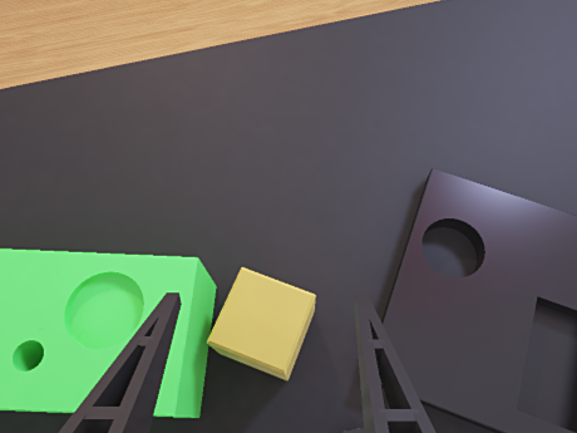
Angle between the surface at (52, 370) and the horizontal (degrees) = 0
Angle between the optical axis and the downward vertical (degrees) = 24
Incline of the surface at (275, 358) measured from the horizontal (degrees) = 1
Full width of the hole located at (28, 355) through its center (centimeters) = 1
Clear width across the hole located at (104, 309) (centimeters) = 3
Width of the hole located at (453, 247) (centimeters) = 3
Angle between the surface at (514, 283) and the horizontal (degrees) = 0
